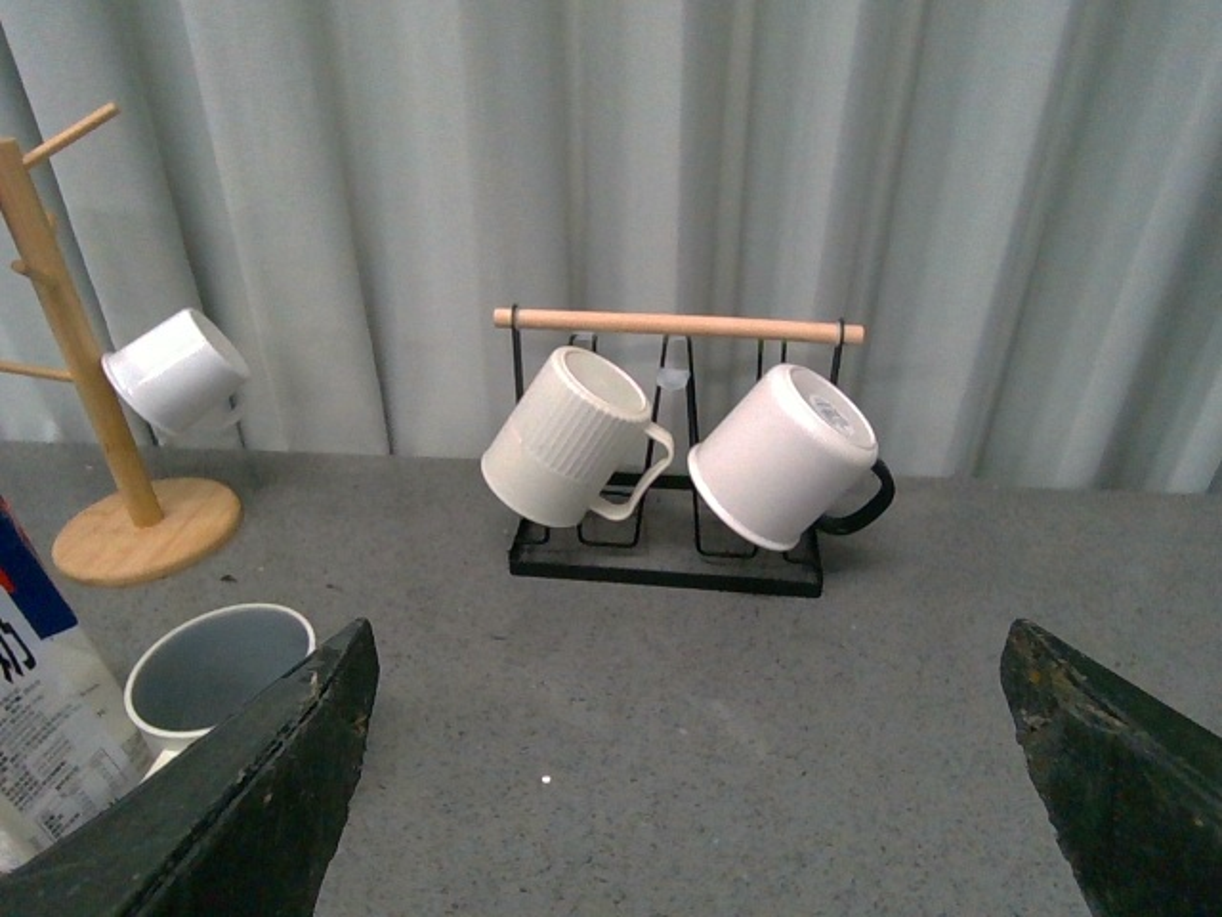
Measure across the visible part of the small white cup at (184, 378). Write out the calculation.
Actual size ≈ 7.8 cm
Opposite edges: (134, 408), (235, 350)
Size in pixels = √((235 − 134)² + (408 − 350)²) = 116 px
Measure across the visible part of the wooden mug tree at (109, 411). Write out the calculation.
Actual size ≈ 28.6 cm
Opposite edges: (29, 152), (160, 575)
Size in pixels = √((160 − 29)² + (575 − 152)²) = 443 px
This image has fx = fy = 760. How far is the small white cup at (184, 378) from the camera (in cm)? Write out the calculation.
Depth = focal length × actual size ÷ size in pixels = 760 × 7.8 ÷ 116 = 51.1 cm
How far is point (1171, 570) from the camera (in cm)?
56.3
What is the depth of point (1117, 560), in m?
0.572
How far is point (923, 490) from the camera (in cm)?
65.8
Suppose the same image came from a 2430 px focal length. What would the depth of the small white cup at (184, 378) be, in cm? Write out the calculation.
Depth = focal length × actual size ÷ size in pixels = 2430 × 7.8 ÷ 116 = 163.4 cm
